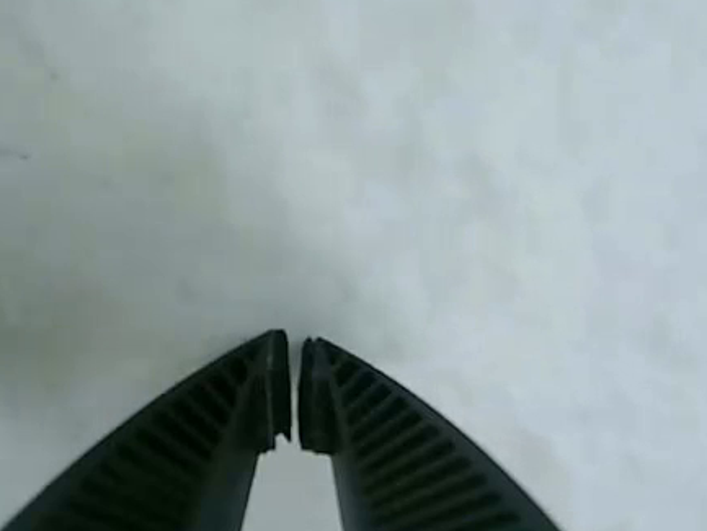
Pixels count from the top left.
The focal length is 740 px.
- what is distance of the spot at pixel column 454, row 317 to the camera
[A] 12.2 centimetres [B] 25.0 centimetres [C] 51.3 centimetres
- [A]
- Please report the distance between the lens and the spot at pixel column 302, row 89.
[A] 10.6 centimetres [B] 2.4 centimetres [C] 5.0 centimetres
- [A]
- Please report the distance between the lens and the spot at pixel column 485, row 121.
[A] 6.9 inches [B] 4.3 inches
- [B]
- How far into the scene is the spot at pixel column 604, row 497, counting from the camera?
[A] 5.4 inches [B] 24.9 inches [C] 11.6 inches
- [A]
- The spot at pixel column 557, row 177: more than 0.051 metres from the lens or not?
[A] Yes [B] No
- [A]
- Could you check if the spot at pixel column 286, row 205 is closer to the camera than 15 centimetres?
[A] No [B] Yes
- [B]
